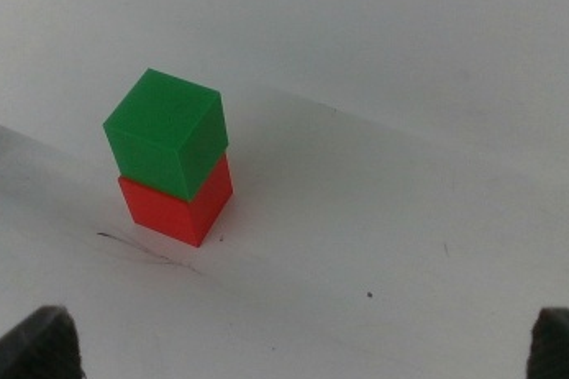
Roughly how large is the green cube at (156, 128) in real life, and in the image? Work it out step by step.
Physical size ≈ 6.9 cm
Edge pixels: (115, 112), (220, 154)
Apparent size = sqrt((220 - 115)^2 + (154 - 112)^2) = 113 px
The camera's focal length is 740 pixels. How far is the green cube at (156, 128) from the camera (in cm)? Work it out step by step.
Depth = focal length * physical size / apparent size = 740 * 6.9 / 113 = 45.2 cm
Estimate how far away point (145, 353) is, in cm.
44.4
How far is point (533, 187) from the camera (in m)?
0.498
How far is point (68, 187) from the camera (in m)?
0.526
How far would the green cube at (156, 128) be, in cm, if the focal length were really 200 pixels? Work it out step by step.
Depth = focal length * physical size / apparent size = 200 * 6.9 / 113 = 12.2 cm
